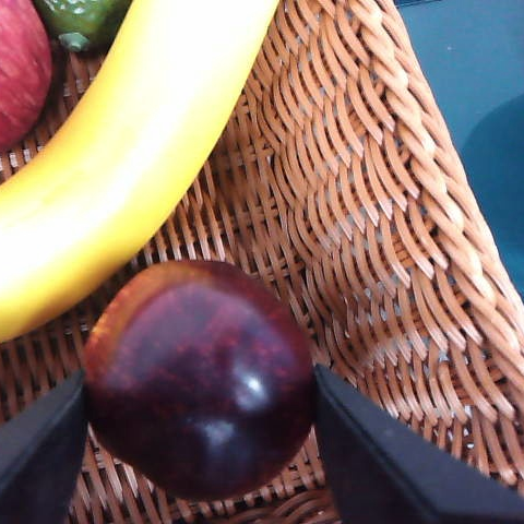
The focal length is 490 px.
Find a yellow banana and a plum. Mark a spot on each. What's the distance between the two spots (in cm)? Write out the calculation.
Yellow banana: pixel (63, 218), depth ≈ 13.6 cm
Plum: pixel (201, 377), depth ≈ 10.0 cm
Offset across the image ≈ 5.1 cm
Depth offset = 13.6 - 10.0 = 3.6 cm
Straight-line distance = sqrt(offset across the image^2 + depth offset^2) = sqrt(5.1^2 + 3.6^2) = 6.2 cm
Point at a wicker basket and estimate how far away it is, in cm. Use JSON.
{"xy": [368, 218], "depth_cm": 14.9}
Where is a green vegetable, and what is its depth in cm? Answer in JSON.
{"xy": [80, 21], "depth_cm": 15.8}
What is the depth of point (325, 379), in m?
0.112
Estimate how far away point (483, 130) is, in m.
0.198
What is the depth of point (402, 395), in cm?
14.9
